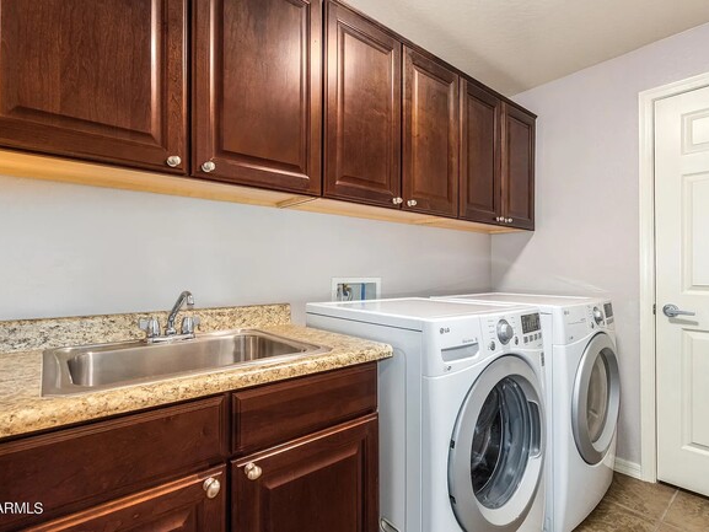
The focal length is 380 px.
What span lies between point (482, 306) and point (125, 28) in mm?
1584

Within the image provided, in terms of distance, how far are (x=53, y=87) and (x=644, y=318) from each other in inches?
109

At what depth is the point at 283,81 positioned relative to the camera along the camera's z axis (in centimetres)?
133

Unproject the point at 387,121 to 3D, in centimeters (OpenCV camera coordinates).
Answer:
(14, -63, 165)

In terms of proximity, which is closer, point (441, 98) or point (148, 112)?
point (148, 112)

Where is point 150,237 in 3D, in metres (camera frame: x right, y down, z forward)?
(-0.77, -0.11, 1.44)

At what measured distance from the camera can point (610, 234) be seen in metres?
2.30

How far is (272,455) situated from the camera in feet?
3.22

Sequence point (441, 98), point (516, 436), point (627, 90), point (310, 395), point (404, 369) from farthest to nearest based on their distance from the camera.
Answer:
point (627, 90) > point (441, 98) > point (516, 436) > point (404, 369) > point (310, 395)

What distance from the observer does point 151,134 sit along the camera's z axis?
1091 millimetres

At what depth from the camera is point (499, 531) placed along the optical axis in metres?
1.31

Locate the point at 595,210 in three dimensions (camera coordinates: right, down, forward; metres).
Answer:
(1.49, -0.34, 2.37)

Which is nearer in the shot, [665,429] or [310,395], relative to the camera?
[310,395]

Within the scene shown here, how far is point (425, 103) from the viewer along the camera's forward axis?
181cm

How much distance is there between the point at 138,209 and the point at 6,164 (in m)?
0.38

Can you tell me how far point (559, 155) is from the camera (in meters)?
2.52

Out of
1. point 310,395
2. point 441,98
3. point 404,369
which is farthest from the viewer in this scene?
point 441,98

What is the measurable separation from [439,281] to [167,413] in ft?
6.54

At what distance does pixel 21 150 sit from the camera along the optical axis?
0.93 m

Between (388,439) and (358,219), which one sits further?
(358,219)

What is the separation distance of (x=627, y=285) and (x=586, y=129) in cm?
100

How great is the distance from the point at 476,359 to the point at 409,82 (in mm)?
1247

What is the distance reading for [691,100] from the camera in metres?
2.01
